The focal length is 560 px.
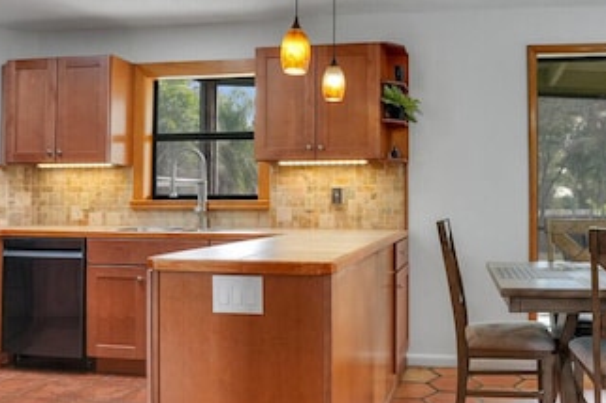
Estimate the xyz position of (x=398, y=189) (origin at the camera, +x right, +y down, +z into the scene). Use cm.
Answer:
(68, -9, 389)

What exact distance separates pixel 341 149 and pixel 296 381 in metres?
2.12

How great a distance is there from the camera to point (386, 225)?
3.92m

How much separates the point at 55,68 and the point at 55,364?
81.5 inches

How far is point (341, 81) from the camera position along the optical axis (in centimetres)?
292

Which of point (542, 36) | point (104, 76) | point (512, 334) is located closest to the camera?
point (512, 334)

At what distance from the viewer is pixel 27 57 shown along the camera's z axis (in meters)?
4.76

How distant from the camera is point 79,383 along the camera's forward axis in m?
3.77

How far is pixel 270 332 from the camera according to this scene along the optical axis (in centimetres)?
186

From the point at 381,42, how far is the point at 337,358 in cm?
252

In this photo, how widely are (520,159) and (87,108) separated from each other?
308cm

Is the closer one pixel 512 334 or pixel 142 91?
pixel 512 334

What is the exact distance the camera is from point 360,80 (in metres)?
3.69

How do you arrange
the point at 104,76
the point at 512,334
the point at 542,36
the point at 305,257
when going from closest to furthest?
the point at 305,257, the point at 512,334, the point at 542,36, the point at 104,76

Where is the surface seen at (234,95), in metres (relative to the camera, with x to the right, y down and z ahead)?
(-0.49, -0.82, 4.45)

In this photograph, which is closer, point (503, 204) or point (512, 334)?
point (512, 334)

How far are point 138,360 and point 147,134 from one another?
170cm

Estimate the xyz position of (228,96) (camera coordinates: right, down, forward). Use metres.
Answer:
(-0.54, -0.81, 4.47)

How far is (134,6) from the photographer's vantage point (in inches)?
159

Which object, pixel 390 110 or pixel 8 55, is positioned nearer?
pixel 390 110

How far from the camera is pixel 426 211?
382cm

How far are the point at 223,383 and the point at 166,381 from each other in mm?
203

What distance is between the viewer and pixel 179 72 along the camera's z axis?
176 inches
